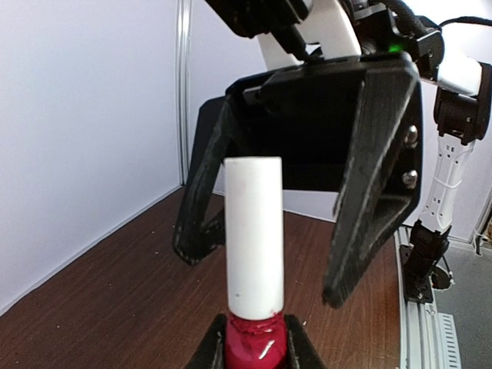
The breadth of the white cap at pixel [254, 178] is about 15 mm.
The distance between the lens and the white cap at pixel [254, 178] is 63 mm.
